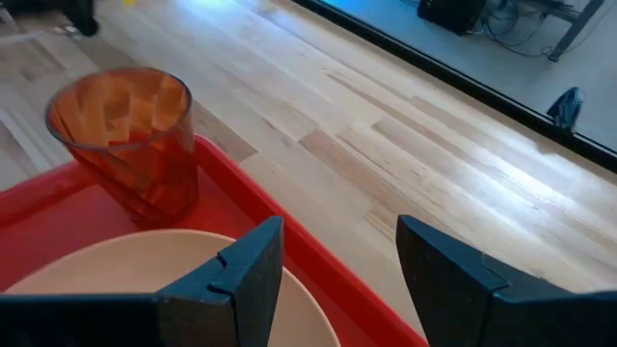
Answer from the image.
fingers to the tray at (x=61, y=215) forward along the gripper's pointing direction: 15.1 cm
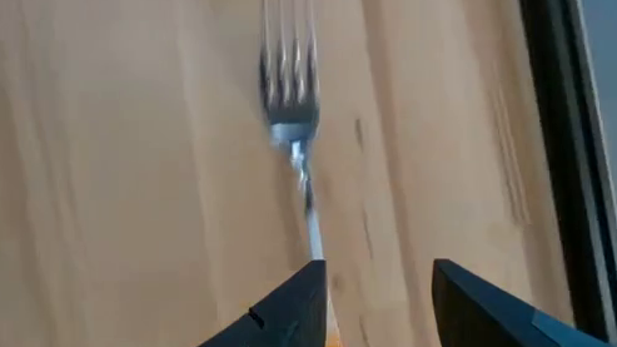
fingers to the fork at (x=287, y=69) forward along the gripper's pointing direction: 10.0 cm
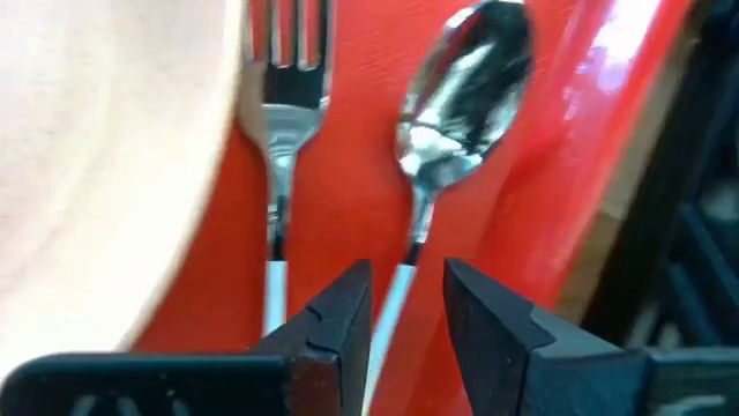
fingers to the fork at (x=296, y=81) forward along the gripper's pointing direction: 0.9 cm
